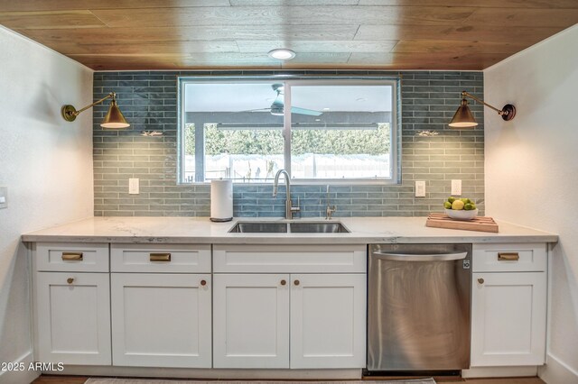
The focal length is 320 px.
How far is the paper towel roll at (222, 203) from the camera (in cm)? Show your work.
Opposite edges: (221, 178), (221, 221)
Actual size ~ 30.1 cm
Apparent size = 221 - 178 = 43 px
Depth = focal length * actual size / apparent size = 320 * 30.1 / 43 = 224.0 cm
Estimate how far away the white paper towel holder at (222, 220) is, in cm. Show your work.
Opposite edges: (209, 220), (232, 219)
Actual size ~ 16.0 cm
Apparent size = sqrt((232 - 209)**2 + (220 - 219)**2) = 23 px
Depth = focal length * actual size / apparent size = 320 * 16.0 / 23 = 222.6 cm
